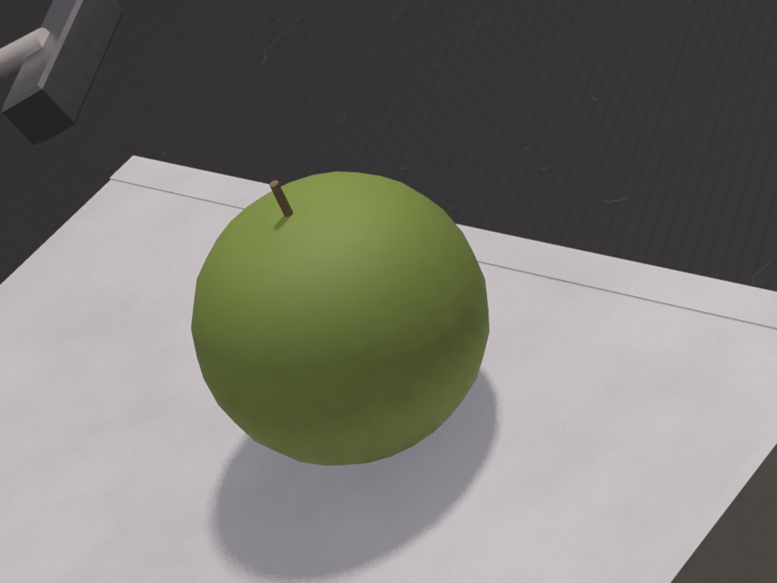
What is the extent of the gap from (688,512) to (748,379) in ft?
0.153

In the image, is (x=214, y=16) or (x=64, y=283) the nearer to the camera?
(x=64, y=283)

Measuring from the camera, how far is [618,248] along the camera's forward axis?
1237mm

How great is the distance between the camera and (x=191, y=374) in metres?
0.672

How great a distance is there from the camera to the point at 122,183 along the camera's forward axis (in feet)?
2.531

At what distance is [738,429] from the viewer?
569 mm

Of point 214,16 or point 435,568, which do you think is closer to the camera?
point 435,568

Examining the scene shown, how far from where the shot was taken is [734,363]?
0.589 metres

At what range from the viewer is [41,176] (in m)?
1.528

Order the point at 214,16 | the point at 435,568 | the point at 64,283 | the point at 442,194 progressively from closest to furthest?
1. the point at 435,568
2. the point at 64,283
3. the point at 442,194
4. the point at 214,16

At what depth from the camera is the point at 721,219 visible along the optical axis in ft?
4.012

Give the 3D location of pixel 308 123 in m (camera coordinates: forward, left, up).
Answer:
(1.455, 0.051, 0.108)

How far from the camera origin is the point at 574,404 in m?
0.599

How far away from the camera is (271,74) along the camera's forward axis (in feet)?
4.990

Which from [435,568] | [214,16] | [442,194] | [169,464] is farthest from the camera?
[214,16]

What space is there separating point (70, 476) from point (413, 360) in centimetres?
13.5

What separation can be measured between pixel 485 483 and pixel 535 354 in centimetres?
4.9

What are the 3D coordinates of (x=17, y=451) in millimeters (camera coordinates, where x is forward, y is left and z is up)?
(675, 110, -47)

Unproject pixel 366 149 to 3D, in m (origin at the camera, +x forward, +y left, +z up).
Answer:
(1.406, 0.014, 0.088)

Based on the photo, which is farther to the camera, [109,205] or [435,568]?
[109,205]

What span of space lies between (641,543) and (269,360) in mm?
103

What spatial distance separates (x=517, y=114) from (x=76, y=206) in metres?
0.306

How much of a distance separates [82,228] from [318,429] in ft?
0.686
